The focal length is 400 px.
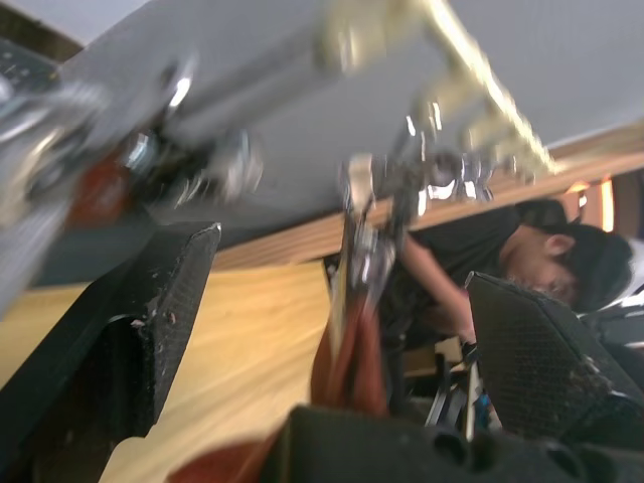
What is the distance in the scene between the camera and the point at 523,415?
7.9 centimetres

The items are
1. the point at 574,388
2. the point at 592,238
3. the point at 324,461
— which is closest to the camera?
the point at 324,461

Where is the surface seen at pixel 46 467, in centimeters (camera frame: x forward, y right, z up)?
(5.5, -3.8, -3.1)

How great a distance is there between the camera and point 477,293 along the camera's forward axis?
0.11 meters

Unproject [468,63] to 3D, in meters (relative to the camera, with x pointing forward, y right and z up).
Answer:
(0.146, 0.055, 0.067)

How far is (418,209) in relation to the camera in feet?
0.50

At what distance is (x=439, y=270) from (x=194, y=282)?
2.999 ft

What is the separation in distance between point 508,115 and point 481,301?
0.10 m

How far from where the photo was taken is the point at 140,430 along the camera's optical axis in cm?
7.1

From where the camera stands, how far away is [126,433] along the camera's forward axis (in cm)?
7.0

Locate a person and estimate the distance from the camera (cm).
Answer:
(565, 262), 87.5 cm

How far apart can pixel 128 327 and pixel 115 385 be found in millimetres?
11

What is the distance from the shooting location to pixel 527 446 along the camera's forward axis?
0.06 metres

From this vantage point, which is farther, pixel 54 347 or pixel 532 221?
pixel 532 221

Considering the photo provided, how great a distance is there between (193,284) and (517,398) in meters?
0.07

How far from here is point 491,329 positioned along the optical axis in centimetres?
9.8

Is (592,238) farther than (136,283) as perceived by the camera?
Yes

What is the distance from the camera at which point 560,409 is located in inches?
2.74
